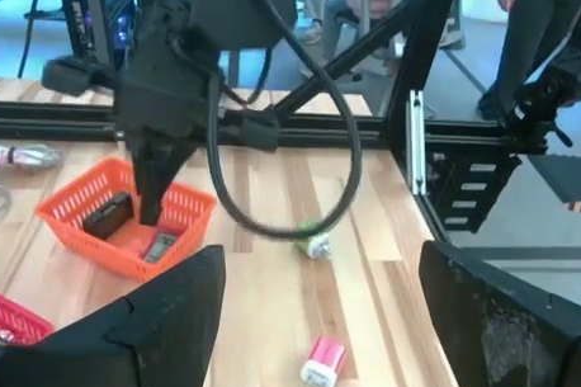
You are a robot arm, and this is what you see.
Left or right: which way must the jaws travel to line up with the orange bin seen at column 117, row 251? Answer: left
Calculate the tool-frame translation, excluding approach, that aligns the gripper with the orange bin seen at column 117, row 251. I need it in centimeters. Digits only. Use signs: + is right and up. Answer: -17.3, -13.0
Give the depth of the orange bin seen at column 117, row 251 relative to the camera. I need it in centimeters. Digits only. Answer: 38.3
